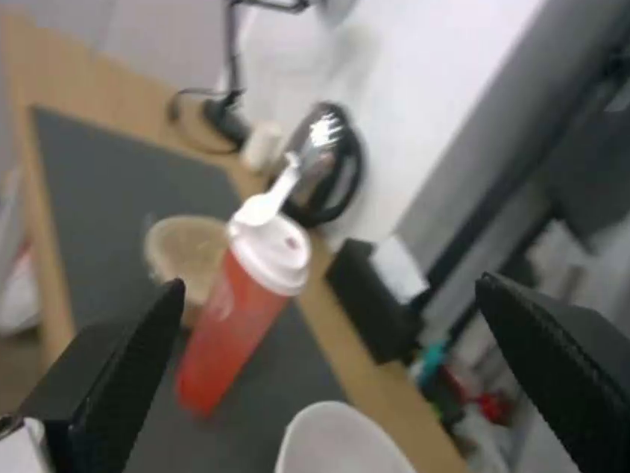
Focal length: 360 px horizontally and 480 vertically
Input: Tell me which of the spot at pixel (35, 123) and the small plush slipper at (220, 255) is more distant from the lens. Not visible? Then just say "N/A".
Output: N/A
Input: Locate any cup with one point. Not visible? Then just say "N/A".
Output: (242, 307)
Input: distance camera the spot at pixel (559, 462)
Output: 2428 millimetres
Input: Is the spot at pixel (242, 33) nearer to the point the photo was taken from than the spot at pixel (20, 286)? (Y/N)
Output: N
